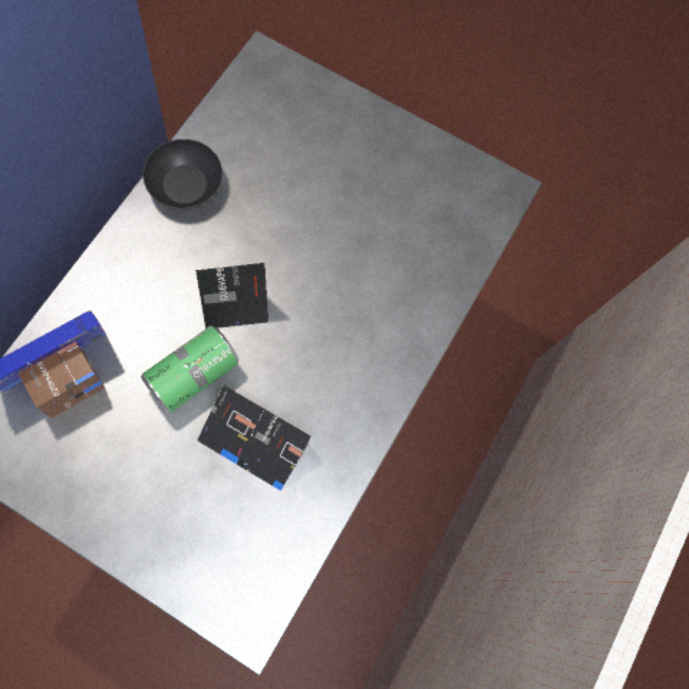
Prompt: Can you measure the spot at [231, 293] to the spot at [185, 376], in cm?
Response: 13 centimetres

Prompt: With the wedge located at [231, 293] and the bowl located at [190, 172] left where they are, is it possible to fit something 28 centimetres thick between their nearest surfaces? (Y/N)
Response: N

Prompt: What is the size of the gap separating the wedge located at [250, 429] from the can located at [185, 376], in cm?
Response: 2 centimetres

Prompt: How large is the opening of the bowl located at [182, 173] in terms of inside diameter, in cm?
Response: 12 centimetres

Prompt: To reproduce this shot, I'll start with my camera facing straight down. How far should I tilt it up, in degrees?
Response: 19°

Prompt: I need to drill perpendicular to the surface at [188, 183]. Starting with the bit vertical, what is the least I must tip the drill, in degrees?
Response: 0°

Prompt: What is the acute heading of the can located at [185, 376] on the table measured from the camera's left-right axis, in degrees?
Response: 39°

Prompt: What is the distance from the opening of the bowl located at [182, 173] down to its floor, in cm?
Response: 3 centimetres

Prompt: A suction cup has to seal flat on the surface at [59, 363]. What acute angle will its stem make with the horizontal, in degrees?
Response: 90°

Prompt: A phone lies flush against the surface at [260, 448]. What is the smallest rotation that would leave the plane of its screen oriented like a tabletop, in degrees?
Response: 37°

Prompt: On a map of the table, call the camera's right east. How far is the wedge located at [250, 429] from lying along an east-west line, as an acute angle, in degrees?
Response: 29°

